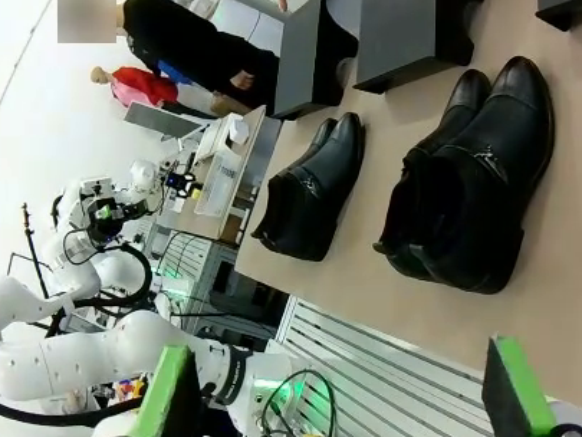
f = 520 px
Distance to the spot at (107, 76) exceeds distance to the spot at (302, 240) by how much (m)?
3.67
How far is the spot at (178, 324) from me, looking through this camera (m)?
2.08
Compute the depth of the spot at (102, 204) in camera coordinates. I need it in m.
1.21
